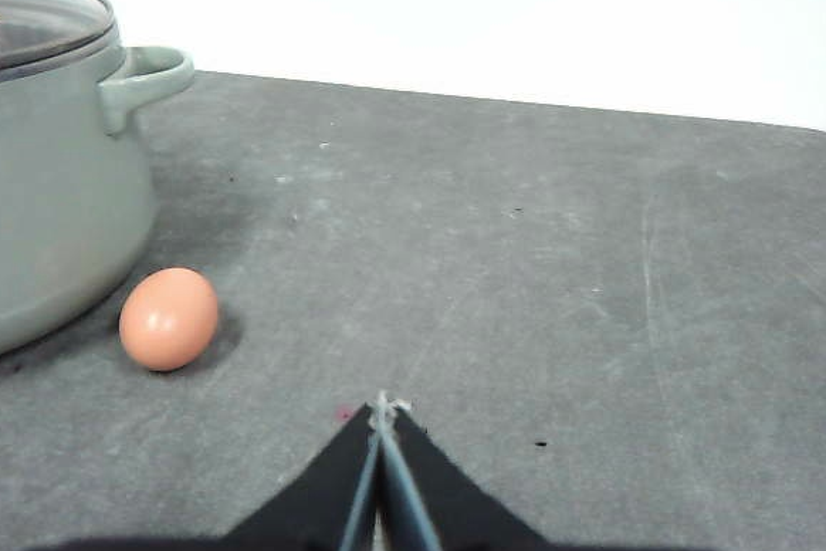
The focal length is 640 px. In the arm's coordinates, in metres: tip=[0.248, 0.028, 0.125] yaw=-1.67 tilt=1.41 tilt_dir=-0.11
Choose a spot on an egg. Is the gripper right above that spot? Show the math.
Egg: at (169, 314)
Spot straight below the gripper: below the image
Offset right in the image ≈ -0.092 m
Offset up in the image ≈ 0.147 m
Image right, in the arm's axes = (cos(yaw), sin(yaw)) = (cos(-1.67), sin(-1.67)) = (-0.099, -0.995)
Image up, in the arm's axes = (-sin(yaw), cos(yaw)) = (0.995, -0.099)
Move = offset right × image right + offset up × image up = -0.092 × (-0.099, -0.995) + 0.147 × (0.995, -0.099) = (0.155, 0.077) m
Target = tip + move = (0.248, 0.028) + (0.155, 0.077) = (0.403, 0.105) m
Distance to move = √(0.155² + 0.077²) = 0.173 m
Lined up (within 0.02 m)? 0.173 ≥ 0.02, so no
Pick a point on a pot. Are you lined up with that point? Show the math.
Pot: at (40, 198)
Spot straight below the gripper: below the image
Offset right in the image ≈ -0.145 m
Offset up in the image ≈ 0.156 m
Image right, in the arm's axes = (cos(yaw), sin(yaw)) = (cos(-1.67), sin(-1.67)) = (-0.099, -0.995)
Image up, in the arm's axes = (-sin(yaw), cos(yaw)) = (0.995, -0.099)
Move = offset right × image right + offset up × image up = -0.145 × (-0.099, -0.995) + 0.156 × (0.995, -0.099) = (0.170, 0.129) m
Target = tip + move = (0.248, 0.028) + (0.170, 0.129) = (0.418, 0.157) m
Distance to move = √(0.170² + 0.129²) = 0.213 m
Lined up (within 0.02 m)? 0.213 ≥ 0.02, so no
